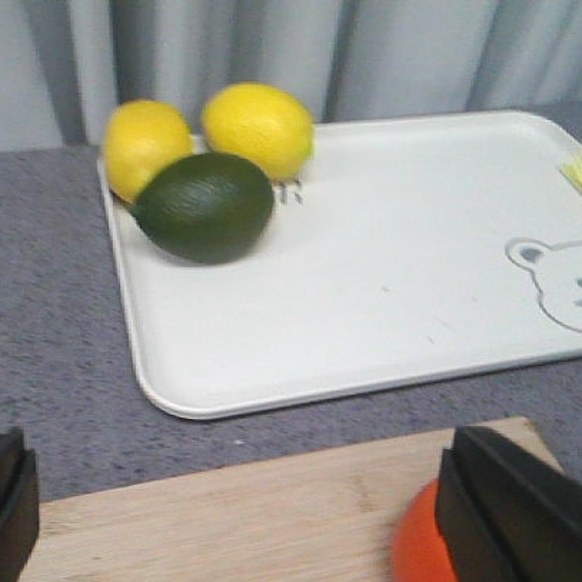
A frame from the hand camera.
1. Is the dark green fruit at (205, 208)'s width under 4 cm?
nope
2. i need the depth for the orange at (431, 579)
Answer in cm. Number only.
25.1
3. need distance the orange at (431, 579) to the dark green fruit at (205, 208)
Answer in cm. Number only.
23.7
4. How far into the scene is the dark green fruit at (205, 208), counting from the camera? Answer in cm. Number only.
40.7
